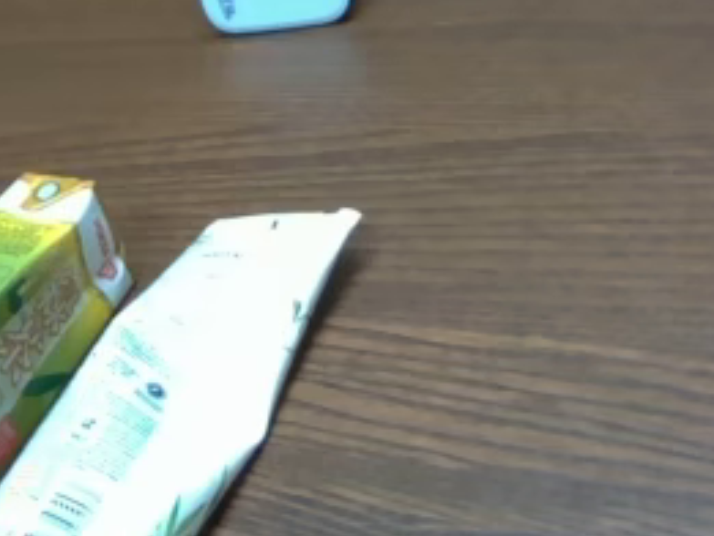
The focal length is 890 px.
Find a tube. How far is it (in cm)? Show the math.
Location: (149, 436)
Edges: (71, 384), (225, 489)
Apparent size = sqrt((225 - 71)**2 + (489 - 384)**2) = 186 px
True size ~ 5.8 cm
Distance from the camera = focal length * true size / apparent size = 890 * 5.8 / 186 = 27.8 cm
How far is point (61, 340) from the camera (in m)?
0.33
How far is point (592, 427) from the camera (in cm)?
27.8
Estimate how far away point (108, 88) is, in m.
0.52
